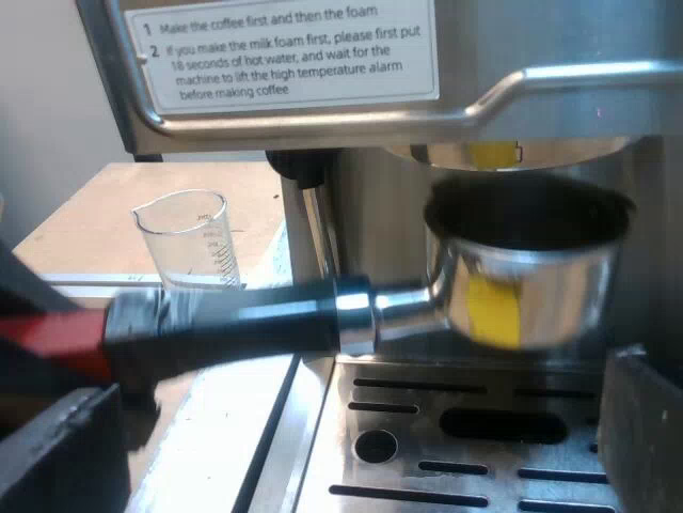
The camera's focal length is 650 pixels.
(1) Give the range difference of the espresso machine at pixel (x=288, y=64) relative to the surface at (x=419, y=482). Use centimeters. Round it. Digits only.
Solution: -13
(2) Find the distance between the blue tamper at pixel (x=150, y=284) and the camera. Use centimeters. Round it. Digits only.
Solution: Not in the image
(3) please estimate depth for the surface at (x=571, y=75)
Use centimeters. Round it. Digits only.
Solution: 14
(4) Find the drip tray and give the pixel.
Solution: (x=480, y=470)
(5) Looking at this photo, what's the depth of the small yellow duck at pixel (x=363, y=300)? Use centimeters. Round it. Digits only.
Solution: Small yellow duck not visible
